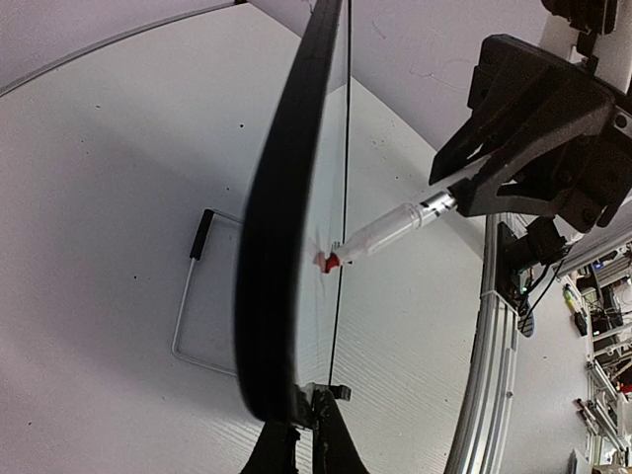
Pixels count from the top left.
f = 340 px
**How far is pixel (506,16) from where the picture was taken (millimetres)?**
470 millimetres, roughly.

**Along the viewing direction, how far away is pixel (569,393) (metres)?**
Estimated at 0.539 metres.

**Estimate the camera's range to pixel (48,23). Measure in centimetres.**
Maybe 28.8 centimetres.

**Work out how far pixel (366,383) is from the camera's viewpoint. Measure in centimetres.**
Around 33.7 centimetres.

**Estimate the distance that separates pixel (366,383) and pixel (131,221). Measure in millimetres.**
Straight line: 296 millimetres.

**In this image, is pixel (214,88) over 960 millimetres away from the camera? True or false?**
False

